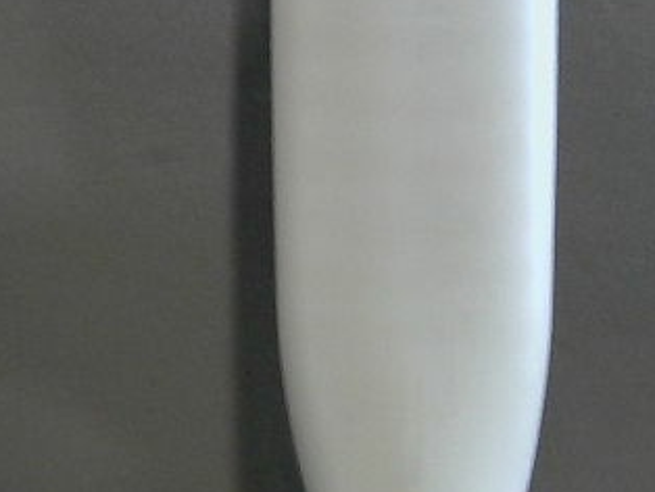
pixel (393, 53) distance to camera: 12.5 cm
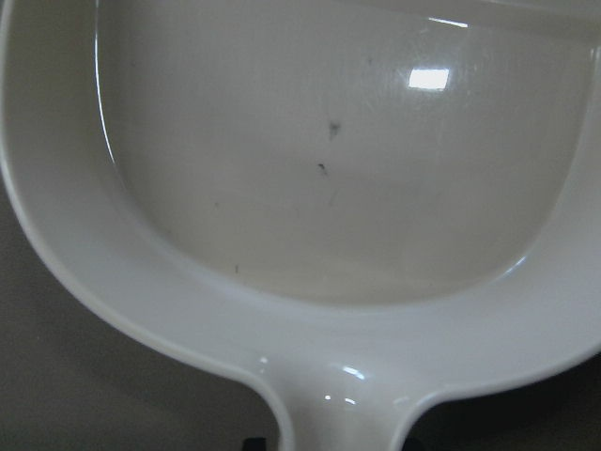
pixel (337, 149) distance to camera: 17.5 cm
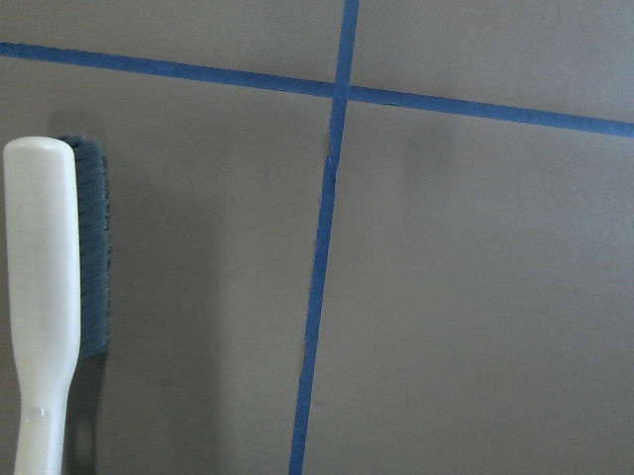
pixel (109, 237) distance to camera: 32.1 cm
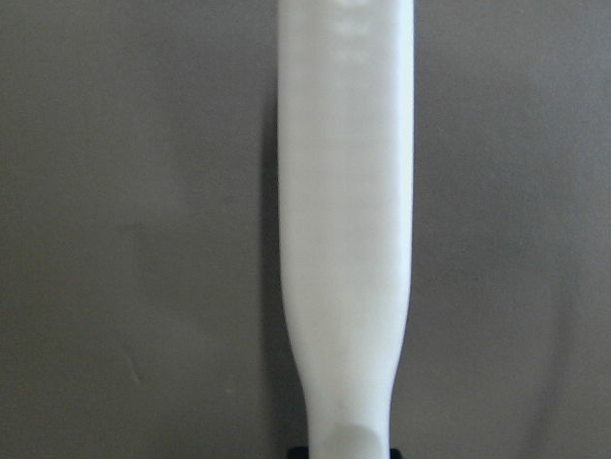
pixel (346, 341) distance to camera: 11.9 cm
